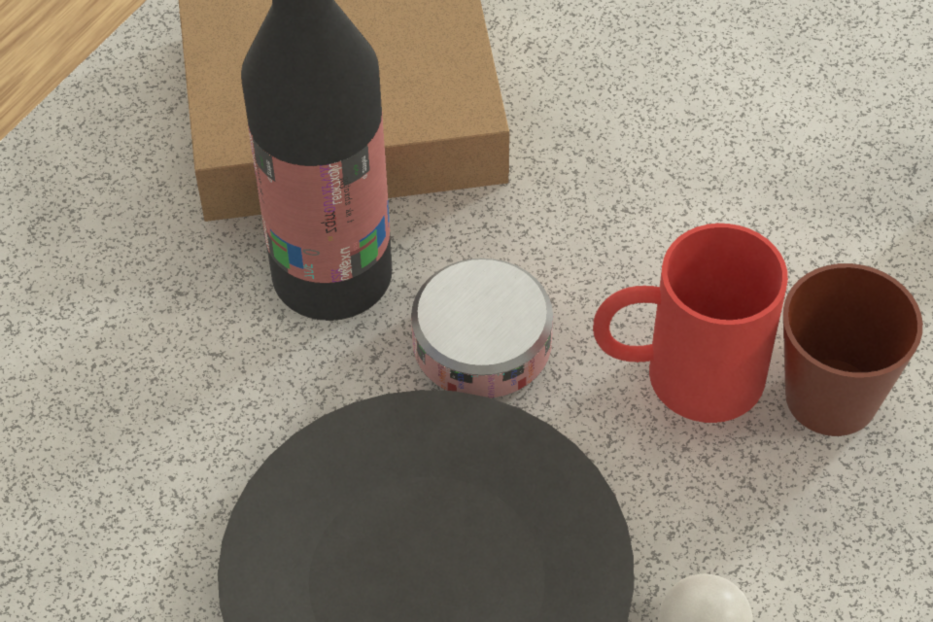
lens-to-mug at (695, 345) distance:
42.8 inches
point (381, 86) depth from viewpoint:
48.5 inches
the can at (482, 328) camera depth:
45.1 inches
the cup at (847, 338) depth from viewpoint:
45.4 inches
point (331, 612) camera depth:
42.3 inches
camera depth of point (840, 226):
48.5 inches
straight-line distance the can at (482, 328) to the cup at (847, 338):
8.6 inches
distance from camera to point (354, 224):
44.2 inches
